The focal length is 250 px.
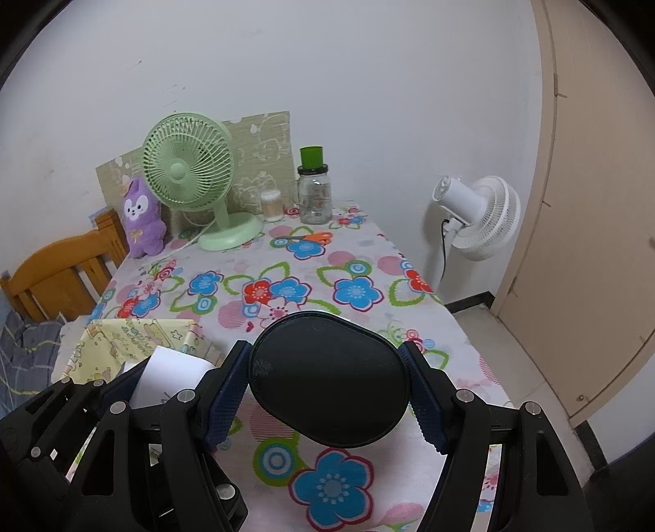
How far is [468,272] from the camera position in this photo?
1.110 metres

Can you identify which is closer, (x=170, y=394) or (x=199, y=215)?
(x=170, y=394)

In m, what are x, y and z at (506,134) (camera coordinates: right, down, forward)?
(0.708, -0.572, 0.672)

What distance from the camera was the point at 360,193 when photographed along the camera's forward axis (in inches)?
28.98

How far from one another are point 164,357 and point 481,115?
3.373ft

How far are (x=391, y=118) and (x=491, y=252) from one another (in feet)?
1.587

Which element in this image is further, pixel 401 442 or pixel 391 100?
pixel 391 100

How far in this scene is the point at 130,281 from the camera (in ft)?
1.562

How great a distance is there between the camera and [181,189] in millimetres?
411

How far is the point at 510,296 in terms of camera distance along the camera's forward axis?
1099 millimetres

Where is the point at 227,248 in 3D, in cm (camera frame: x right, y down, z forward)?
(-22.5, -7.4, 54.7)

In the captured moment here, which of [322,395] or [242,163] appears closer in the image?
[322,395]

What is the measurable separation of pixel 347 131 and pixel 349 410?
2.288ft

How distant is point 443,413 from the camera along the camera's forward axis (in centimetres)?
6.7

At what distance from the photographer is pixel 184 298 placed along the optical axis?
1.369ft

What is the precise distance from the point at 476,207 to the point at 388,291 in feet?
1.531

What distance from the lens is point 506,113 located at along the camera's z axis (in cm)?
61.5

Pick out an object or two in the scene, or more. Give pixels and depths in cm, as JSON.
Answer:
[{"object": "black oval case", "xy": [327, 376], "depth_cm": 10.2}, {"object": "flowered tablecloth", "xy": [286, 286], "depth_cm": 43.1}]
